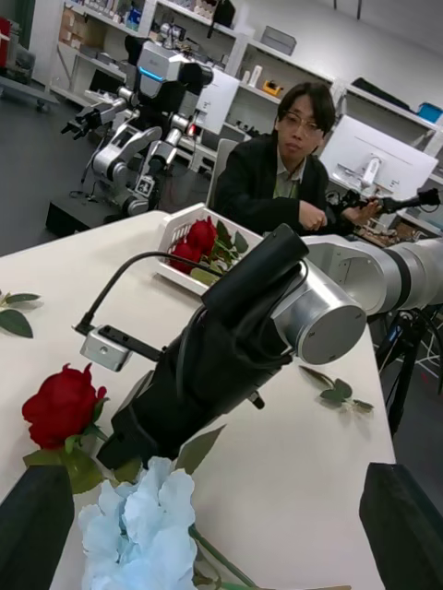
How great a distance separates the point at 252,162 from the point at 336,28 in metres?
5.183

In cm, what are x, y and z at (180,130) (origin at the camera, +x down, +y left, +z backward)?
(-97.4, 23.0, -212.5)

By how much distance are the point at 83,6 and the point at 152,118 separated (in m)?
4.972

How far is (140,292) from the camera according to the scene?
0.690 meters

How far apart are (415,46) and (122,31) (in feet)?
13.952

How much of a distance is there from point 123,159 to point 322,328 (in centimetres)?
209.7

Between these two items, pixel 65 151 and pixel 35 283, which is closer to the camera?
pixel 35 283

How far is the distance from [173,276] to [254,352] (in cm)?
45.7

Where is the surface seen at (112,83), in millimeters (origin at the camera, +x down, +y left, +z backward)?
(-3316, 1675, -5599)

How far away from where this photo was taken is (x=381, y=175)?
2.568 metres

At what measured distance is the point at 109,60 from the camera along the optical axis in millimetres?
5603

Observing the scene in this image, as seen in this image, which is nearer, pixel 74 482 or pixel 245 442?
pixel 74 482

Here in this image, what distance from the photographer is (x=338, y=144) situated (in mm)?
2631

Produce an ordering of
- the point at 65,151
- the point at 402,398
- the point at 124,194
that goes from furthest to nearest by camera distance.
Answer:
the point at 65,151 → the point at 124,194 → the point at 402,398

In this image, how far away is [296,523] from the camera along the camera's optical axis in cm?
41.0

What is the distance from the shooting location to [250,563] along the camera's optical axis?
0.351m

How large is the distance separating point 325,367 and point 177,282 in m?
0.350

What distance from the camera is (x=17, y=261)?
61.0 cm

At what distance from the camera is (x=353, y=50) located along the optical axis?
5008mm

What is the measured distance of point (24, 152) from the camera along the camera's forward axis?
344.0 centimetres

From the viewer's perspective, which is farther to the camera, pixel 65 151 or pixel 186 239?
pixel 65 151

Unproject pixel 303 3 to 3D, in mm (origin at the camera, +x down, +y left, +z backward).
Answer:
(-4097, -1170, -5005)

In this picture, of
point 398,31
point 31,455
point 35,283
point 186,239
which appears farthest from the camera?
point 398,31
